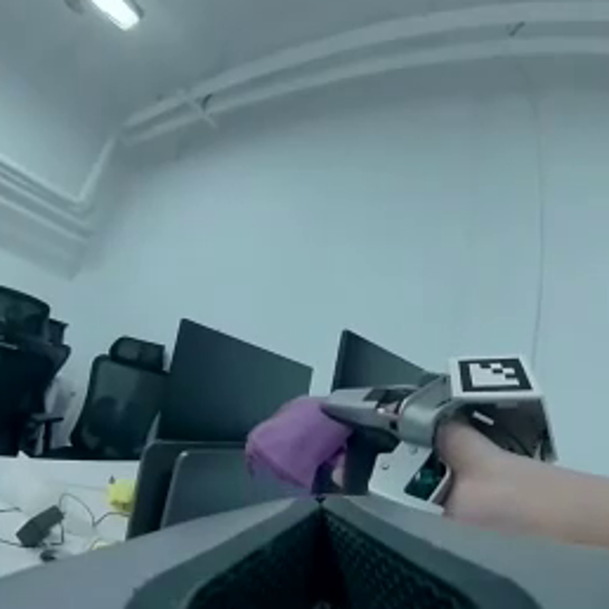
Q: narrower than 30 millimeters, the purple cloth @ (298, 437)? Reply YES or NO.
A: NO
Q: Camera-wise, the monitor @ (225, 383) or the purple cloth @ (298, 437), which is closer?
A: The purple cloth
